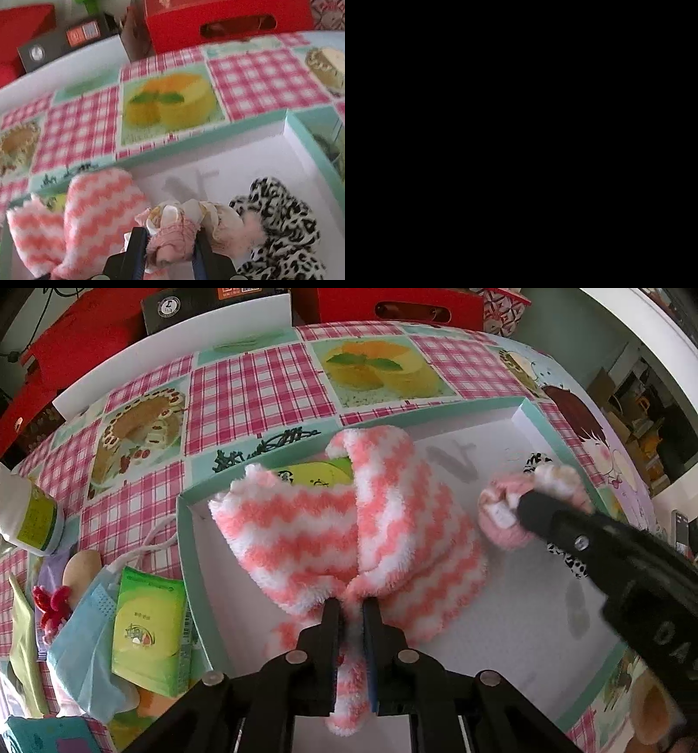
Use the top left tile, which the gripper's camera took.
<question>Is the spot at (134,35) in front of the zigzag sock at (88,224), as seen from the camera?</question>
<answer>no</answer>
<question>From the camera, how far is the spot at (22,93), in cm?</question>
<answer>43.7 cm</answer>
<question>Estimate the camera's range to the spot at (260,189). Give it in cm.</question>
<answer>15.6 cm</answer>
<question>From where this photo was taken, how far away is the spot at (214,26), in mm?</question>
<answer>423 mm</answer>
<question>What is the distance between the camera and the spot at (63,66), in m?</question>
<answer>0.415 m</answer>
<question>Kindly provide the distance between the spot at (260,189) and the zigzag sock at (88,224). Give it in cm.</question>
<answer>12.0 cm</answer>
